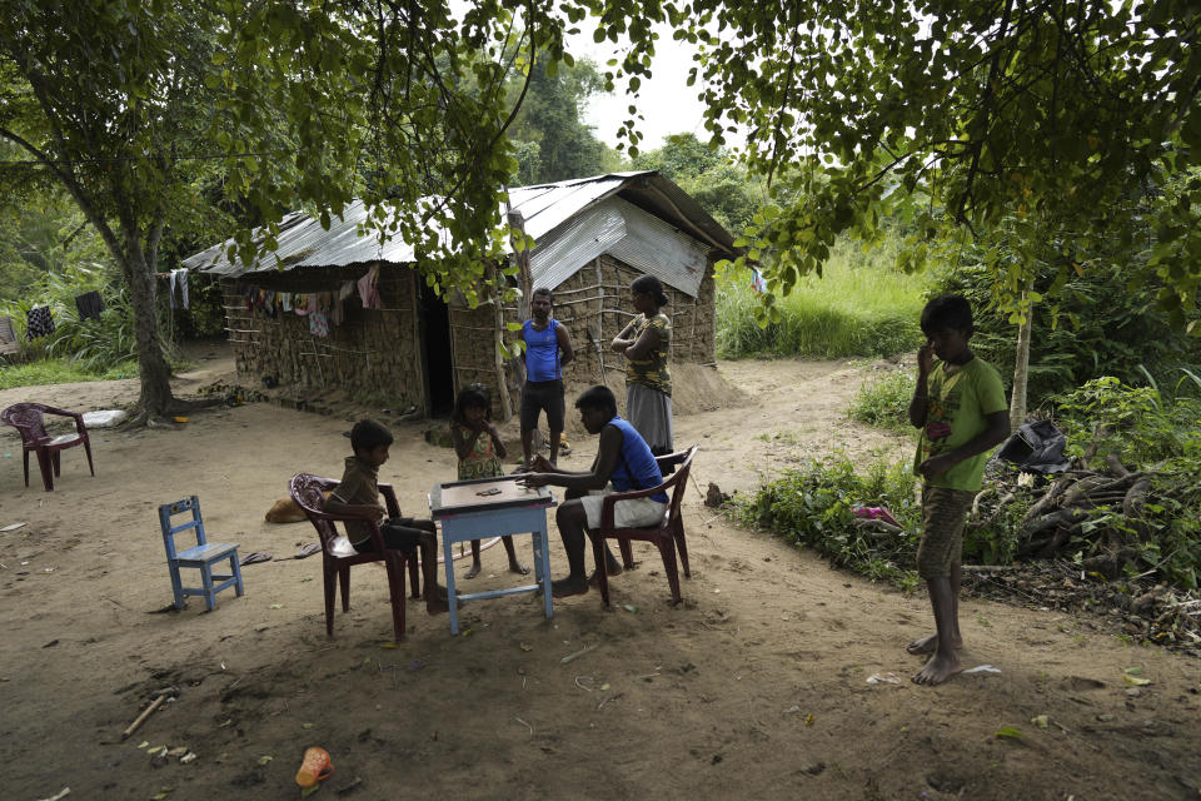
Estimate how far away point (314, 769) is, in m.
2.582
